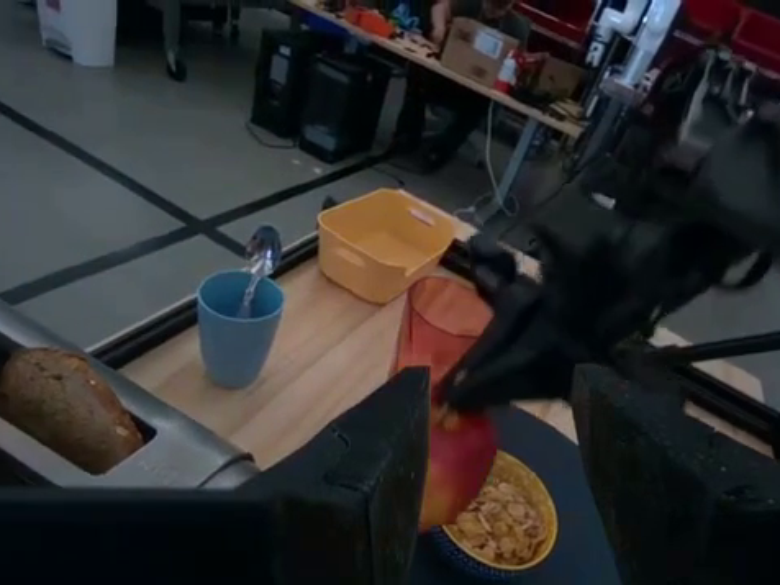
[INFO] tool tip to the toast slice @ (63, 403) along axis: 5.2 inches
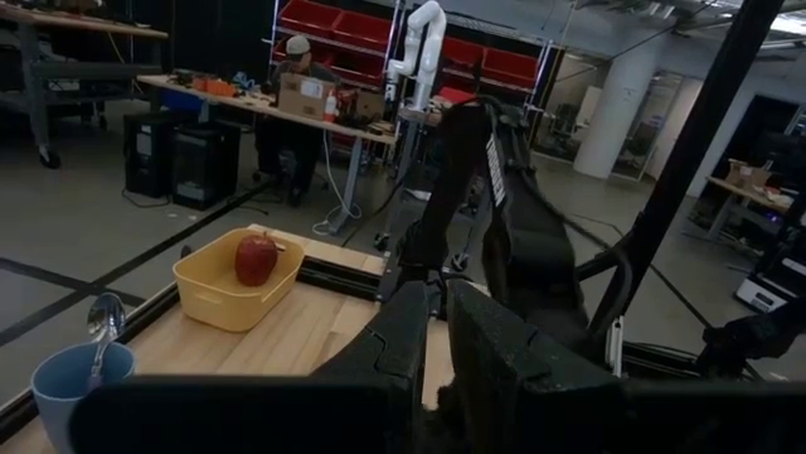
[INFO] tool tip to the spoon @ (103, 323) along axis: 10.0 inches
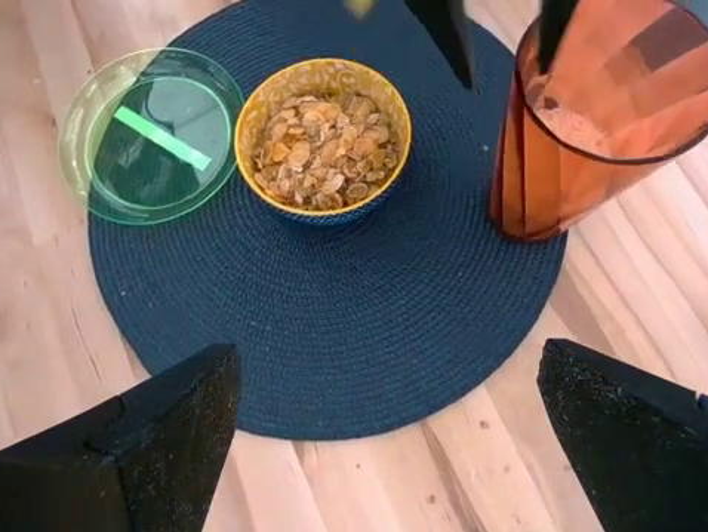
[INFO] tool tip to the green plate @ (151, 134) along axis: 12.5 inches
